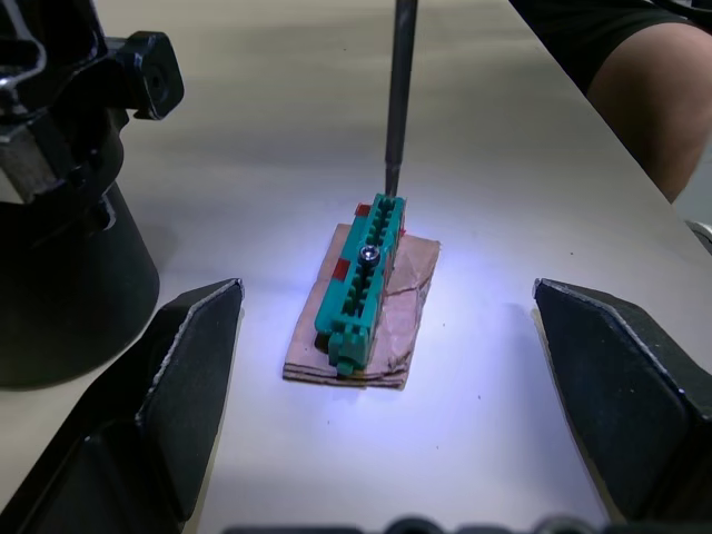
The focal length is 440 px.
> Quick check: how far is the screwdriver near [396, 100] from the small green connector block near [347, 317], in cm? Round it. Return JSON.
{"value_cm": 4}
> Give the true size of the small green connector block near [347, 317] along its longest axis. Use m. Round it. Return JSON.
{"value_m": 0.04}
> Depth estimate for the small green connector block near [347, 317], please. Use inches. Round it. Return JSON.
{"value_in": 4}
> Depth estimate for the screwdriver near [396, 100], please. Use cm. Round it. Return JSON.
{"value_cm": 8}
